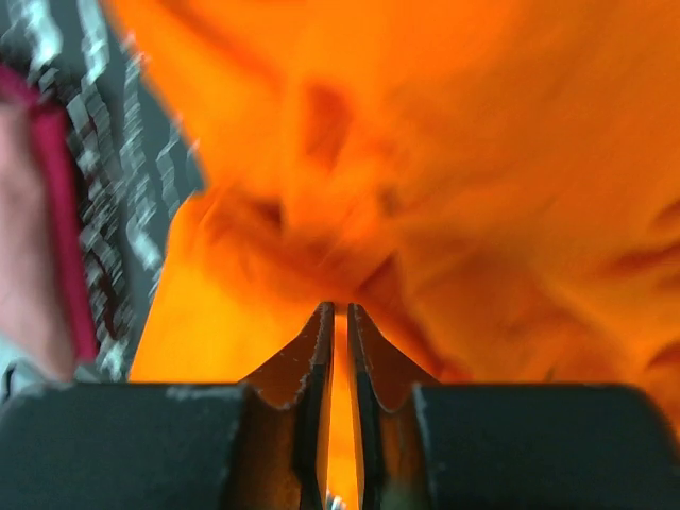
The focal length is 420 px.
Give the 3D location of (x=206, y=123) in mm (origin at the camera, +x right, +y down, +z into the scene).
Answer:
(-64, -63, 193)

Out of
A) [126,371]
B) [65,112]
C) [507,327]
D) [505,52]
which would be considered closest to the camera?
[505,52]

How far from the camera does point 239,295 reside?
0.18m

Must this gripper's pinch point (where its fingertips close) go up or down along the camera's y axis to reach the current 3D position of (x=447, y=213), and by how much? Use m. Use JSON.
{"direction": "up", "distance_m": 0.035}

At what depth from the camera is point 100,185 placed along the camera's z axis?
277mm

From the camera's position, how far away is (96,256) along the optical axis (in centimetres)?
32.0

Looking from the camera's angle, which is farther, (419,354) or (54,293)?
(54,293)

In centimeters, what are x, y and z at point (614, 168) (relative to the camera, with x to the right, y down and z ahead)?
(7.8, -2.6, 11.9)

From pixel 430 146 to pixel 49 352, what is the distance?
364 mm

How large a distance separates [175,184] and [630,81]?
210 millimetres

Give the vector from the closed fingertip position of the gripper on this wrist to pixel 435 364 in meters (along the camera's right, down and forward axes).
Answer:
(0.035, 0.020, 0.004)

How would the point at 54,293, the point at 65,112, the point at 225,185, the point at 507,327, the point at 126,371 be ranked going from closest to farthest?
1. the point at 507,327
2. the point at 225,185
3. the point at 65,112
4. the point at 54,293
5. the point at 126,371

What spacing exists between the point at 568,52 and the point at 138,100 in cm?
20.6

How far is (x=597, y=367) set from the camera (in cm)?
14.0

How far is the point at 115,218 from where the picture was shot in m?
0.28

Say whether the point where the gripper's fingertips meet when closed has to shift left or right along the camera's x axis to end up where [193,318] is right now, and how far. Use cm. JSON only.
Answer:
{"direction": "left", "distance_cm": 6.7}

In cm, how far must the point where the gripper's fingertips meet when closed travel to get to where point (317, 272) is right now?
3.0

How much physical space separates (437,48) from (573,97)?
43 millimetres

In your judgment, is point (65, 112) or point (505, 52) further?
point (65, 112)

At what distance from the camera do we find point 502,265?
5.44 inches

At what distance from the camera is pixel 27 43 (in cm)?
26.0

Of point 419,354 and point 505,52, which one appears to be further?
point 419,354

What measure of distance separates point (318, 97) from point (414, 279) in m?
0.08

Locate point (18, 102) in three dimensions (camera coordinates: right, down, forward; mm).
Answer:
(-193, -93, 243)

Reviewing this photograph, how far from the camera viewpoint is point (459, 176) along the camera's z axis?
13.5cm

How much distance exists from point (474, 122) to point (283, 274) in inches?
3.70

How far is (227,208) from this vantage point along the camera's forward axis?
0.19 meters
